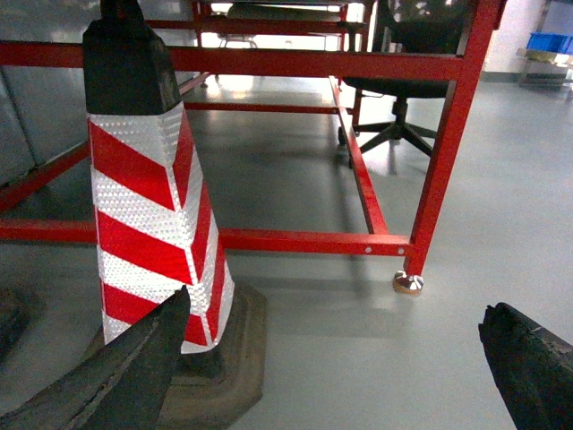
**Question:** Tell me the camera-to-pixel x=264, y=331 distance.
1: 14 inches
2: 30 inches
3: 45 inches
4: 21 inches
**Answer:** 2

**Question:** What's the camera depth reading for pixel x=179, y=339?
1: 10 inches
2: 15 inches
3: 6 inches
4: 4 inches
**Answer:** 4

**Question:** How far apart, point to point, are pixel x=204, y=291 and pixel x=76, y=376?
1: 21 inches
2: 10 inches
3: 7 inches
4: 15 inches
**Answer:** 1

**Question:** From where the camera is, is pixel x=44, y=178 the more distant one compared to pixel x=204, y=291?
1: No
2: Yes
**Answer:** 2

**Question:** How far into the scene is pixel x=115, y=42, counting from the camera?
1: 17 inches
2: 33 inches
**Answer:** 1

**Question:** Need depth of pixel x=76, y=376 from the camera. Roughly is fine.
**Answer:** 3 inches

